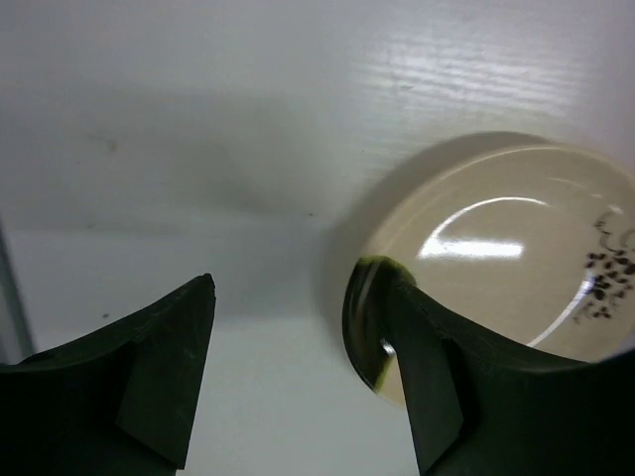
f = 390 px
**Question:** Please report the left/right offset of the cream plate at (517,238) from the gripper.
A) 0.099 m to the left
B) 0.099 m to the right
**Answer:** B

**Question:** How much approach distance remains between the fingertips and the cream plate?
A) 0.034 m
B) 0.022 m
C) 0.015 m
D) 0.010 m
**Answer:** A

